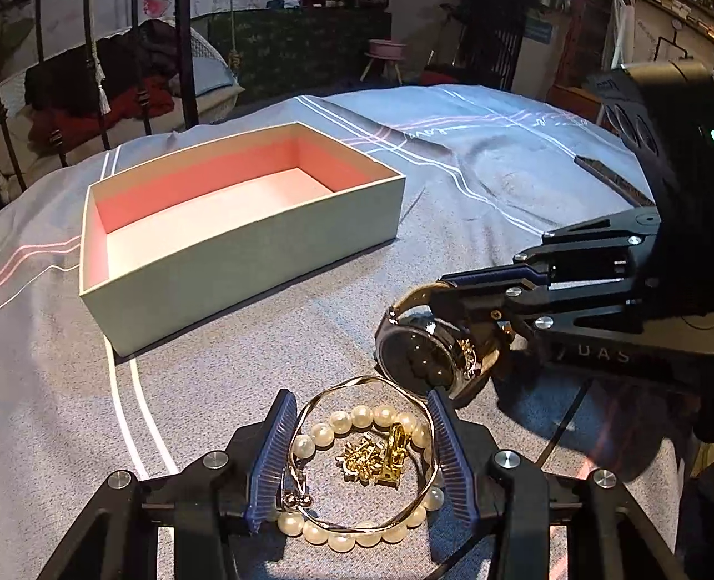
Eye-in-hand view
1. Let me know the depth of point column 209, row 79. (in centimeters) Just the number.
112.4
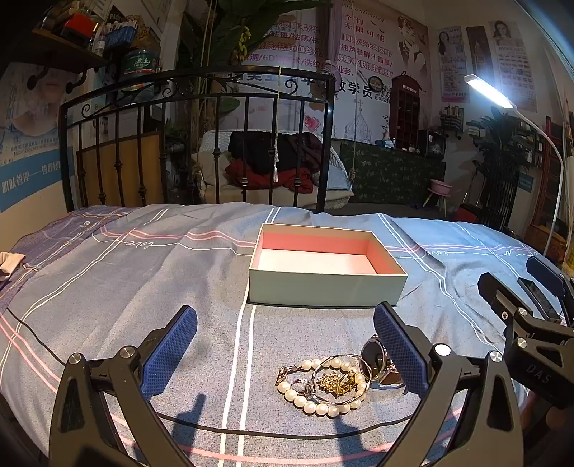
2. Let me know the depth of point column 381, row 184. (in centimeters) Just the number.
248.3
